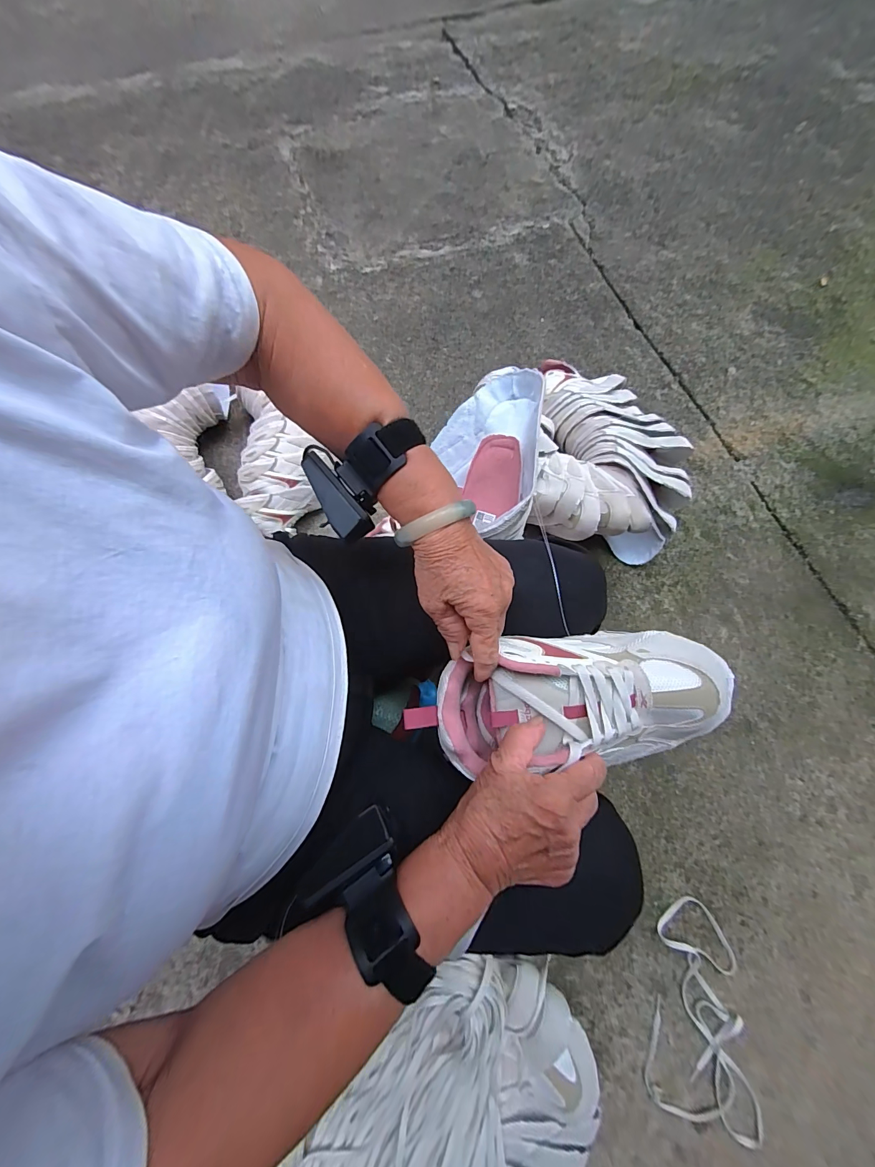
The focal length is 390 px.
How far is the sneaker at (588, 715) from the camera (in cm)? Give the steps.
Opposite edges: (402, 717), (733, 688)
Physical size parallel to the image plane ≈ 28.1 cm
Size in pixels = sqrt((733 - 402)^2 + (717 - 688)^2) = 332 px
Distance = focal length * physical size / size in pixels = 390 * 28.1 / 332 = 33.0 cm
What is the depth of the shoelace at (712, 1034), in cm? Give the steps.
Opposite edges: (698, 900), (739, 1145)
Physical size parallel to the image plane ≈ 38.3 cm
Size in pixels = sqrt((739 - 698)^2 + (1145 - 900)^2) = 248 px
Distance = focal length * physical size / size in pixels = 390 * 38.3 / 248 = 60.2 cm
